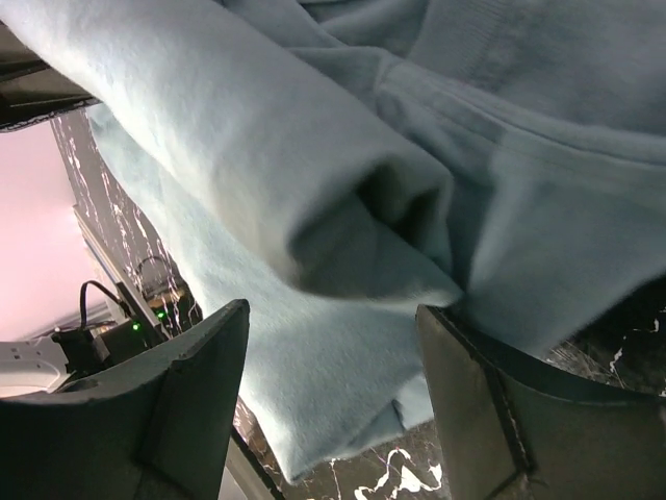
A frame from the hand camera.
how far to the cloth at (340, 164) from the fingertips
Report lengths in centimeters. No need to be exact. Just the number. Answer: 6
